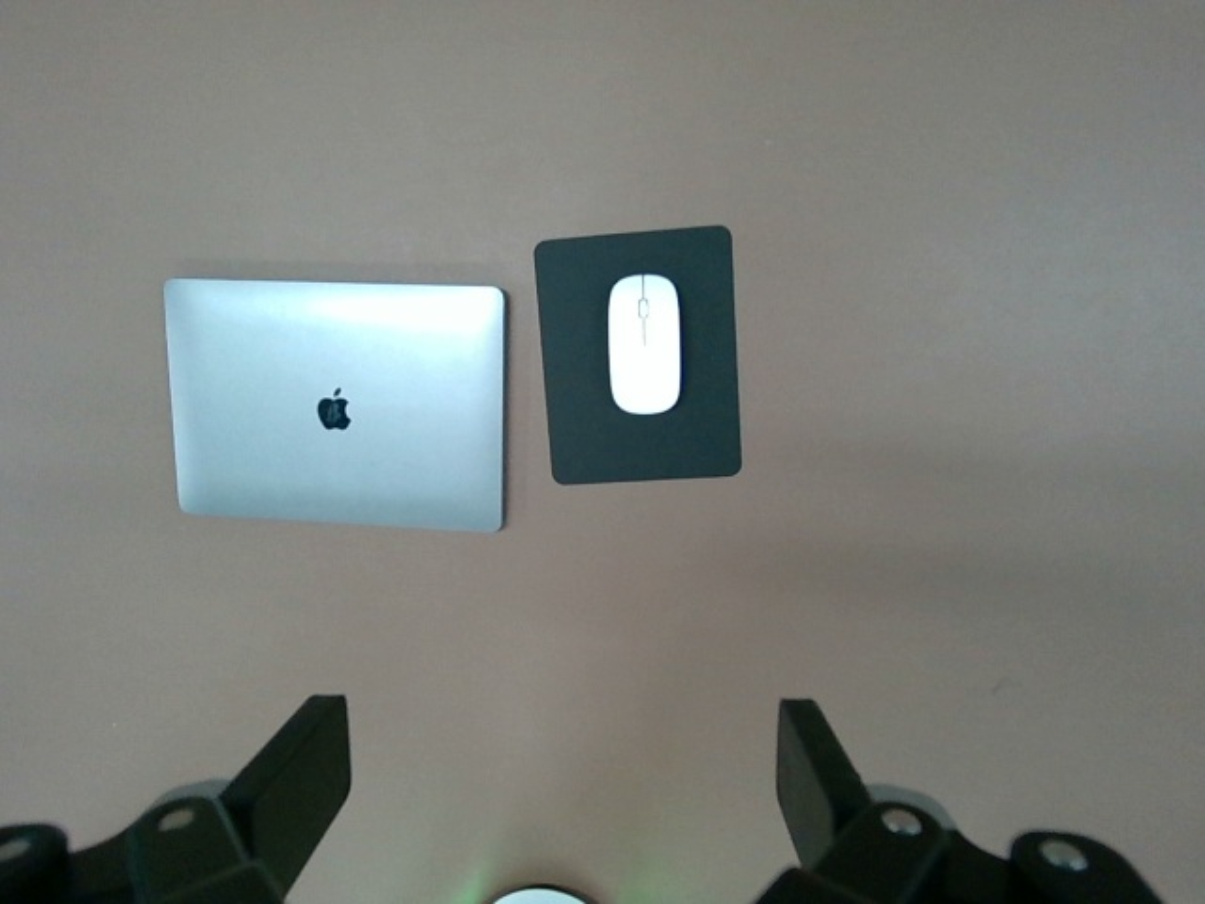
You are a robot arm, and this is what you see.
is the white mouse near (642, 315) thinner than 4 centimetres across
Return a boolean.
False

